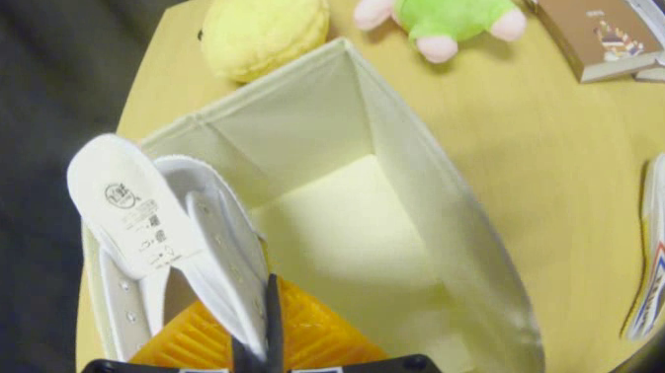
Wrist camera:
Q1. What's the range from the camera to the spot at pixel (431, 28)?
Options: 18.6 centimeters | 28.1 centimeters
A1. 28.1 centimeters

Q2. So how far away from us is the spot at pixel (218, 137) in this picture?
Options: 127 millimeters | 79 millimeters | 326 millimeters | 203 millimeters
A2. 203 millimeters

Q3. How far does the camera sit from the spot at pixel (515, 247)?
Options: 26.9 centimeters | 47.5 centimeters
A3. 26.9 centimeters

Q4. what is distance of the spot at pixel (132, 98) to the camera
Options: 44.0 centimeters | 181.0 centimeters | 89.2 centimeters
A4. 44.0 centimeters

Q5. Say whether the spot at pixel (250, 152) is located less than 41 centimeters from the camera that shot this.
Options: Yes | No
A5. Yes

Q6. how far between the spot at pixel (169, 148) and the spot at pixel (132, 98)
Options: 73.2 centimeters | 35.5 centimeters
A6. 35.5 centimeters

